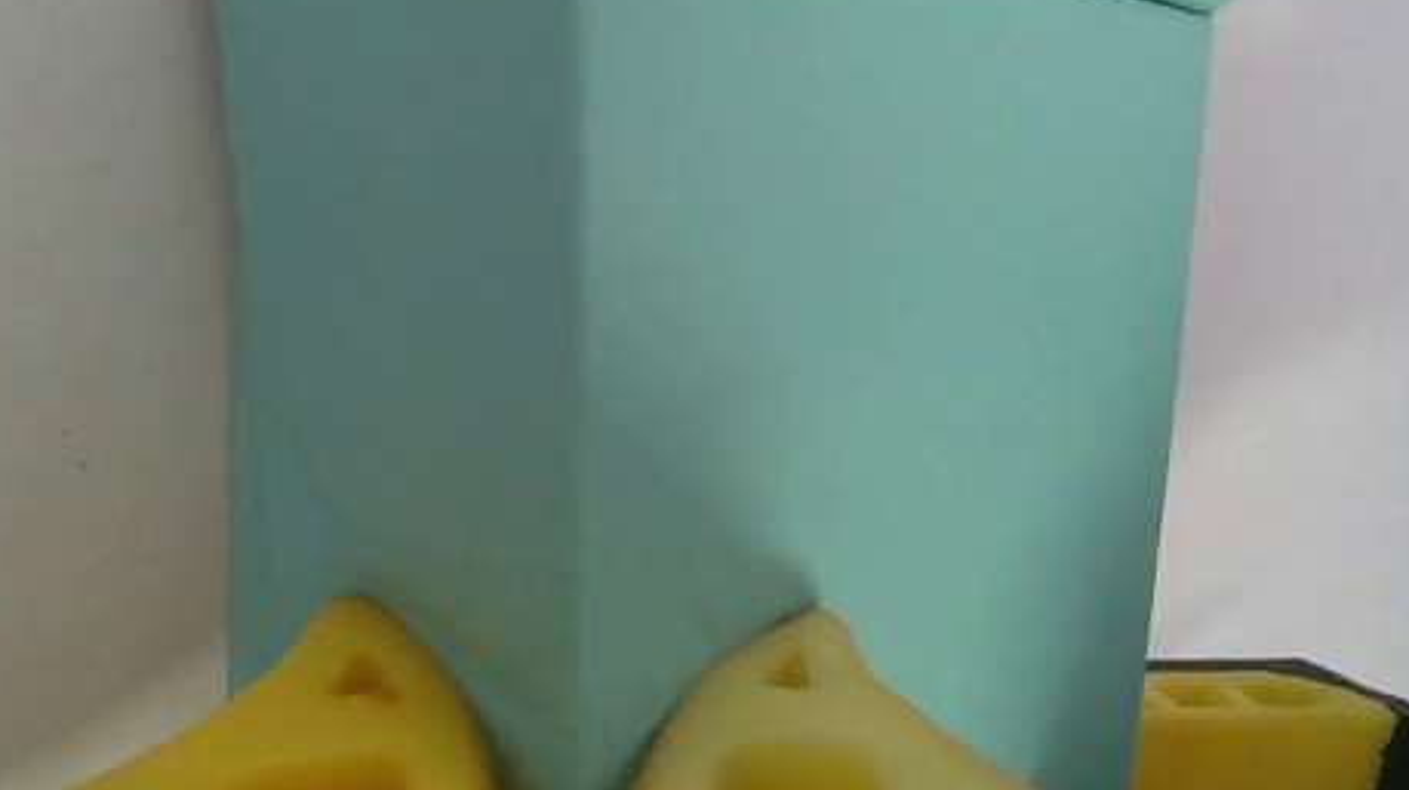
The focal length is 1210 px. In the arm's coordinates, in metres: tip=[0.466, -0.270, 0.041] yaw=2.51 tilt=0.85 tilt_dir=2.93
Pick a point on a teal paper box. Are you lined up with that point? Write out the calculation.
Teal paper box: pixel (715, 142)
Where the gripper would land if it went straight down: (357, 595)
Gap right in the image: about -0.002 m
Gap up in the image: about 0.043 m
Image right, in the arm's axes = (cos(yaw), sin(yaw)) = (cos(2.51), sin(2.51)) = (-0.807, 0.590)
Image up, in the arm's axes = (-sin(yaw), cos(yaw)) = (-0.590, -0.807)
Move = gap right * image right + gap up * image up = -0.002 * (-0.807, 0.590) + 0.043 * (-0.590, -0.807) = (-0.024, -0.036) m
Target = tip + move = (0.466, -0.270) + (-0.024, -0.036) = (0.442, -0.306) m
Distance to move = sqrt((-0.024)^2 + (-0.036)^2) = 0.043 m
Lined up (within 0.02 m)? 0.043 >= 0.02, so no
